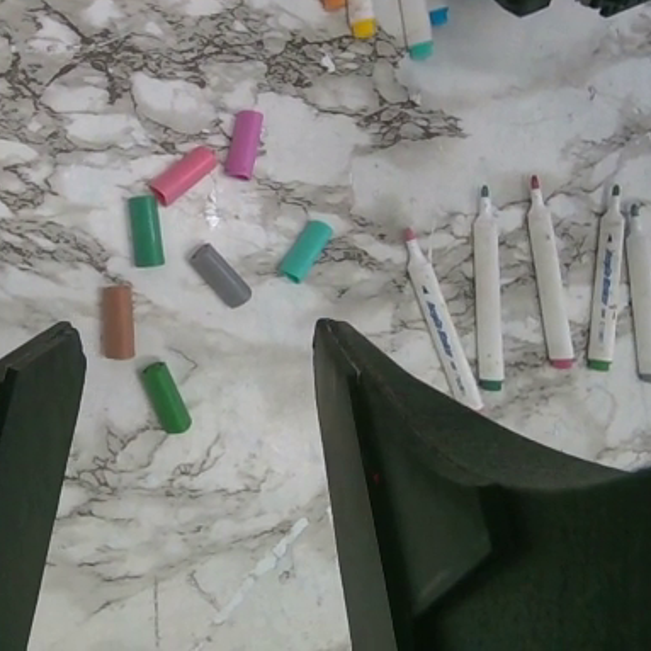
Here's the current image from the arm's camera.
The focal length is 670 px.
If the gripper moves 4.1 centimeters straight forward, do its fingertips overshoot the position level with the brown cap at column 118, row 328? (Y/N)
N
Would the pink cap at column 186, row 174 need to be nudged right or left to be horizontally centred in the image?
Right
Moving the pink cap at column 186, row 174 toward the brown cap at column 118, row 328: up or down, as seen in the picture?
Down
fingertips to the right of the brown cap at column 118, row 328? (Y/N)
Y
